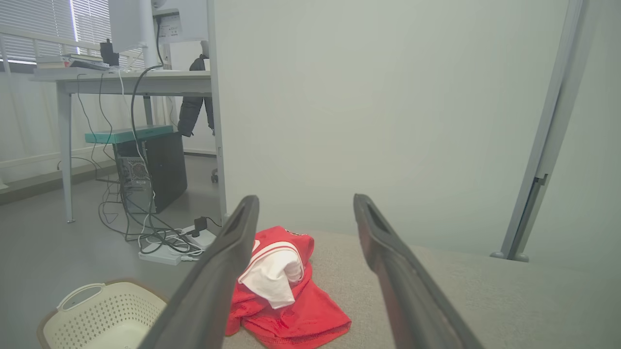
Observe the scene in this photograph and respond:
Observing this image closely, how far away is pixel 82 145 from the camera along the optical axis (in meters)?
2.10

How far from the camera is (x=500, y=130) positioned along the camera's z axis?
25.56 inches

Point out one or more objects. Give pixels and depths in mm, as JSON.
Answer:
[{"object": "garment", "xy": [286, 291], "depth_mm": 315}]

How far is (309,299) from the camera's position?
322mm

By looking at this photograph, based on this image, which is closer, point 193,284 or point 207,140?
point 193,284

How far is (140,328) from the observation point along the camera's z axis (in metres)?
0.69

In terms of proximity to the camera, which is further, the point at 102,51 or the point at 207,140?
the point at 207,140

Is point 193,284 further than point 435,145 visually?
No

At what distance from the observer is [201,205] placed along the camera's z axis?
170.1cm

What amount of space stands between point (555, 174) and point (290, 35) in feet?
2.84

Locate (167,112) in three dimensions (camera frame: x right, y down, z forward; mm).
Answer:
(-1846, -947, 3030)

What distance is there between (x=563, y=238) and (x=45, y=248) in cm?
213.7

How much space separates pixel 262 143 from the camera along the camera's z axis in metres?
0.82

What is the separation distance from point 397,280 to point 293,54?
777mm

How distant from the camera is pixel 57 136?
6.358 feet

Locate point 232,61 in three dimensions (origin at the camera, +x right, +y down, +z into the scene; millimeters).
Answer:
(-254, -403, 763)

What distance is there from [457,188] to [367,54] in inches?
19.00

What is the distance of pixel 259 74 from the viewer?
0.76 meters
